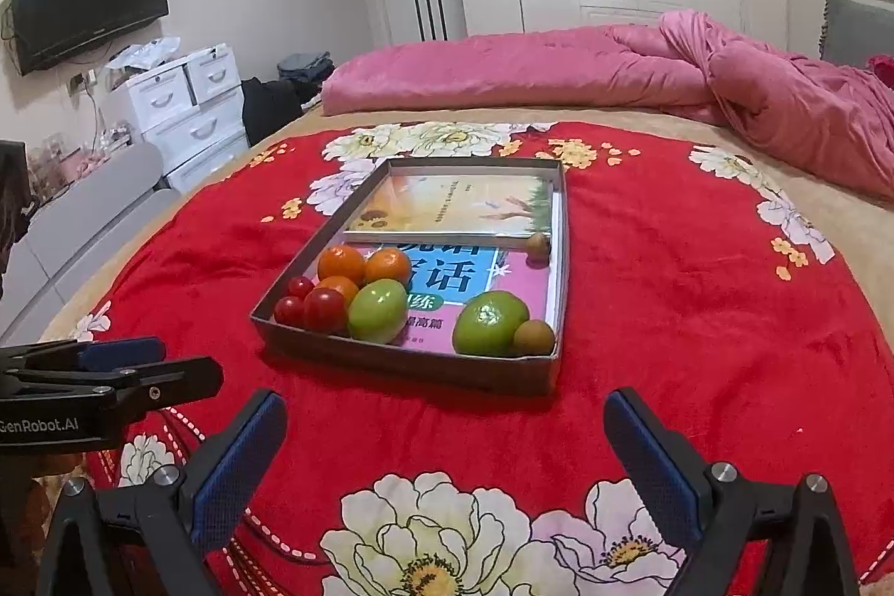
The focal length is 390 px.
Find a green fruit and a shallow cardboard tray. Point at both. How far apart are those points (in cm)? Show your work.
Green fruit: pixel (488, 323), depth ≈ 23.2 cm
Shallow cardboard tray: pixel (522, 374), depth ≈ 21.7 cm
Difference in the image plane ≈ 3.4 cm
Depth difference = 23.2 - 21.7 = 1.5 cm
Distance = √(difference in the image plane² + depth difference²) = √(3.4² + 1.5²) = 3.7 cm
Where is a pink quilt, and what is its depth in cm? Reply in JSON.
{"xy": [634, 63], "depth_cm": 65.6}
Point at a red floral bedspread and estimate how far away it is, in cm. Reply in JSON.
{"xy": [415, 516], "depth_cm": 17.8}
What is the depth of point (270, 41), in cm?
190.4
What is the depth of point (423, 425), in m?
0.224
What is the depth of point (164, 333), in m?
0.306
